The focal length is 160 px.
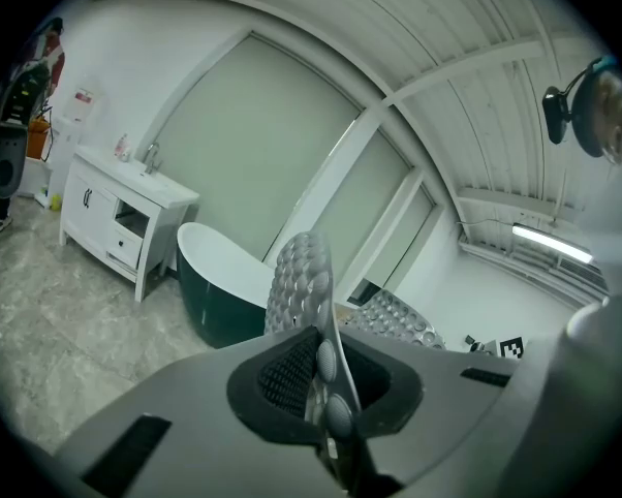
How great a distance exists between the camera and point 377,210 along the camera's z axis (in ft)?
6.144

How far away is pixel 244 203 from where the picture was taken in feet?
4.625

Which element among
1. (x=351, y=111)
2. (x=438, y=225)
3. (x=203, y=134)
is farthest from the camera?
(x=438, y=225)

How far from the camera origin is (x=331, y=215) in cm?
171.7

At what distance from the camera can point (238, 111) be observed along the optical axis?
3.599 feet

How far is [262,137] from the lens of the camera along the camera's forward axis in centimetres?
125.8

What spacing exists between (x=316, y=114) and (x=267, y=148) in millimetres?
642

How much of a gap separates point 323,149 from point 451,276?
10.923 ft

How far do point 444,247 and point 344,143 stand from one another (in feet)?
8.423

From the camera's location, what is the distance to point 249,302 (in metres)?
0.824

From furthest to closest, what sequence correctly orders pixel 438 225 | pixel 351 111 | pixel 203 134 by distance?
pixel 438 225 → pixel 351 111 → pixel 203 134

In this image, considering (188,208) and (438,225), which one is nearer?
(188,208)

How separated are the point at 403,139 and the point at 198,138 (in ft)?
7.262

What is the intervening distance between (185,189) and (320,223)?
136.5 cm

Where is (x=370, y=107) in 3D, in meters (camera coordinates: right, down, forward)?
(0.636, -1.552, 1.286)

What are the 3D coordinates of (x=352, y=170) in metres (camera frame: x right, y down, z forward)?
(0.469, -0.886, 1.616)

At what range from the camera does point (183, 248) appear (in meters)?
0.697

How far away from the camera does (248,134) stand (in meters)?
1.209

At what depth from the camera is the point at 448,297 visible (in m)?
2.391

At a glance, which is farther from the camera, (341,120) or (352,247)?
(352,247)

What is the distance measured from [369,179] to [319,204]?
0.761 metres

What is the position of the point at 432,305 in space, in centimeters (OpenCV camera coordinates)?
(246.9, 116.6, 258.5)

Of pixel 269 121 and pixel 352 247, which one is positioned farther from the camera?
pixel 352 247
